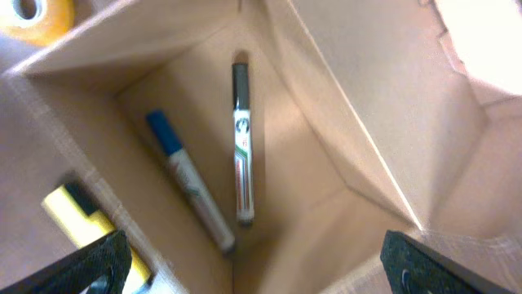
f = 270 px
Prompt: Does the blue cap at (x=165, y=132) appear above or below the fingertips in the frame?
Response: above

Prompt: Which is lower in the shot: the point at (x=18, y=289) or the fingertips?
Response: the point at (x=18, y=289)

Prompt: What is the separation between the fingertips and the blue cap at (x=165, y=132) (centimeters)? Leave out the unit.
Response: 15.2

